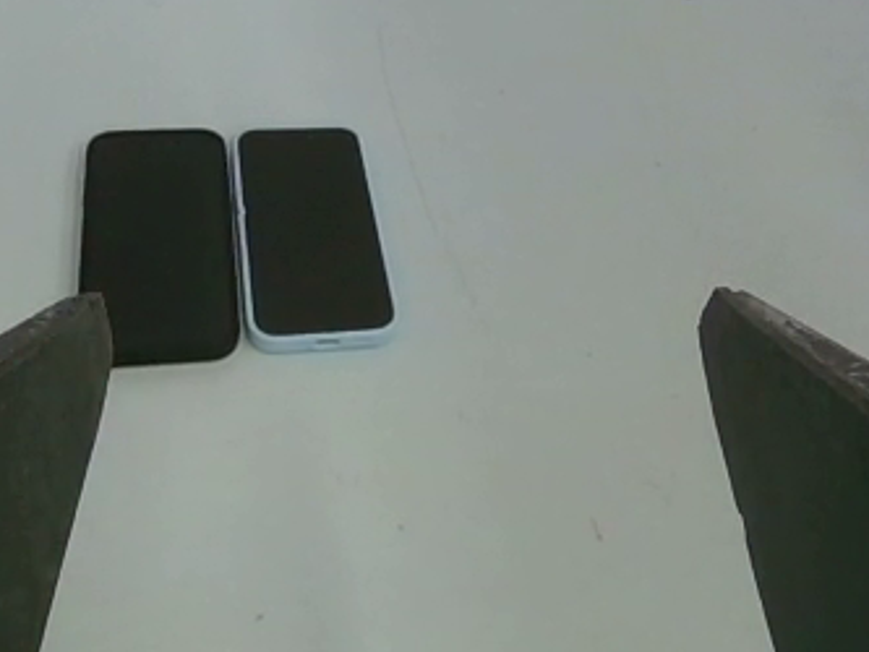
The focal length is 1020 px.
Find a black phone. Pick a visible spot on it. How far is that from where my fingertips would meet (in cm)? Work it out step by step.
Where the fingertips would meet: at (406, 302), depth ~ 14.9 cm
Black phone: at (157, 243), depth ~ 51.9 cm
Forward = object depth - fingertip depth = 51.9 - 14.9 = 37.0 cm
Right of the fingertips ~ -13.1 cm
Down from the fingertips ~ 1.4 cm
Straight-line distance = sqrt(forward**2 + right**2 + down**2) = sqrt(37.0**2 + (-13.1)**2 + 1.4**2) = 39.3 cm
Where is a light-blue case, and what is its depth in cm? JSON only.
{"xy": [314, 233], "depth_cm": 53.8}
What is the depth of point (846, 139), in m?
0.69
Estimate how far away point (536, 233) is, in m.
0.58
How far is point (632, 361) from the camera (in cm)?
52.8
